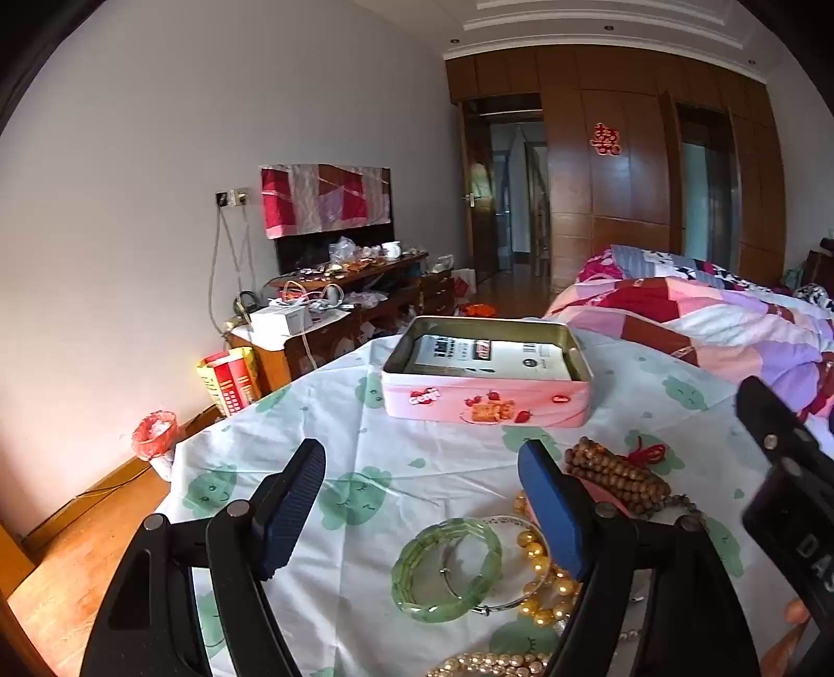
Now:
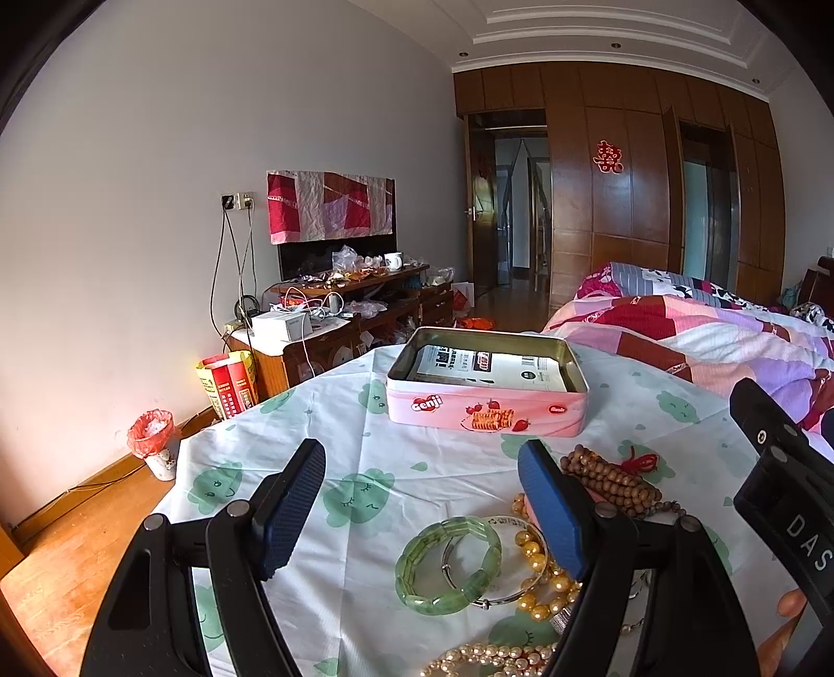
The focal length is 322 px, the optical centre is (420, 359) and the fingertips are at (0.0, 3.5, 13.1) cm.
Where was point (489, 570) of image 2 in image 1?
[488, 575]
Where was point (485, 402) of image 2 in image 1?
[485, 393]
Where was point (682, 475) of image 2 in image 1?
[691, 466]
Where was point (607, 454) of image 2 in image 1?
[613, 445]
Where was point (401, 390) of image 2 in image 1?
[397, 383]
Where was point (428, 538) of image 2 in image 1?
[426, 540]
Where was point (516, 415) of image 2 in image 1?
[518, 406]
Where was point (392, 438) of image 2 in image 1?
[389, 434]
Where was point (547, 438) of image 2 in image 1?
[550, 430]
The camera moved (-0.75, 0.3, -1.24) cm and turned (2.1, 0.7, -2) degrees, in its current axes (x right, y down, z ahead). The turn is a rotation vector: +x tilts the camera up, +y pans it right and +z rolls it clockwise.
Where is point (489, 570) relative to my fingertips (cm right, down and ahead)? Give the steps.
Same point in image 1: (488, 575)
Lens distortion: too large to triangulate
Estimated depth ≈ 13.9 cm
Right of the camera ≈ 3.6 cm
Down from the camera ≈ 11.0 cm
Offset = (right, down, depth) - fingertips = (3.6, 11.0, 13.9) - (0.0, 3.5, 13.1) = (3.6, 7.5, 0.8) cm
Between the fingers? no
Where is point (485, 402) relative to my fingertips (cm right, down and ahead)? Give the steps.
Same point in image 1: (485, 393)
Lens distortion: small
With the camera's turn undone = (485, 393) rotated by (-2.1, -0.7, 2) degrees = (480, 407)
Disparity in x = 480 - 485 = -5 px, too small to triangulate
Estimated depth ≈ 28.5 cm
Right of the camera ≈ 5.9 cm
Down from the camera ≈ 3.9 cm
Offset = (right, down, depth) - fingertips = (5.9, 3.9, 28.5) - (0.0, 3.5, 13.1) = (5.9, 0.4, 15.4) cm
Between the fingers? no
